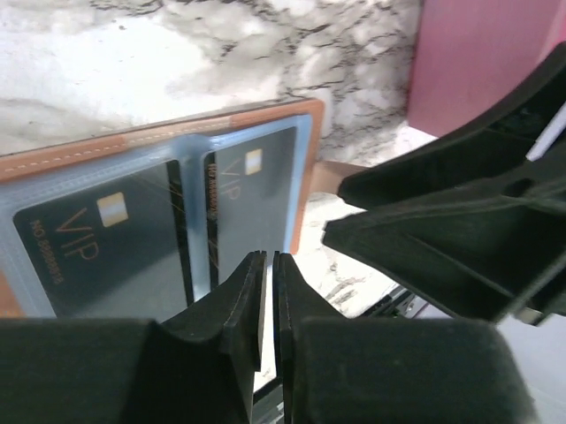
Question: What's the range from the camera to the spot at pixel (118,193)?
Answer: about 4.5 in

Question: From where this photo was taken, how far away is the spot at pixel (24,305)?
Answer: about 4.3 in

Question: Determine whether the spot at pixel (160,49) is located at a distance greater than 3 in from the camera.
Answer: yes

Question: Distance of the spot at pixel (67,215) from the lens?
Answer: about 4.2 in

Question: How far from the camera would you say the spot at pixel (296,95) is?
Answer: about 6.7 in

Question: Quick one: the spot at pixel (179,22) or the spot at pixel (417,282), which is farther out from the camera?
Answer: the spot at pixel (417,282)

